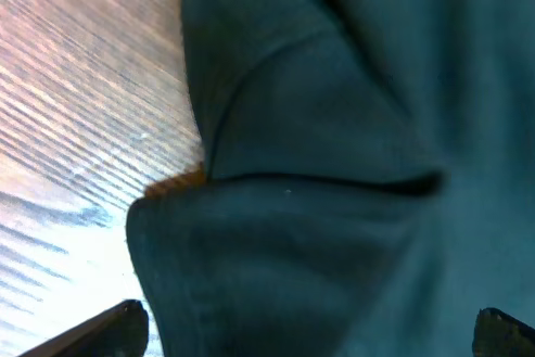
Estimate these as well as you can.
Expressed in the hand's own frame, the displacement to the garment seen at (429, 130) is 0.047 m right, 0.034 m up and 0.067 m forward.
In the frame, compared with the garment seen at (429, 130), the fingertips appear lower.
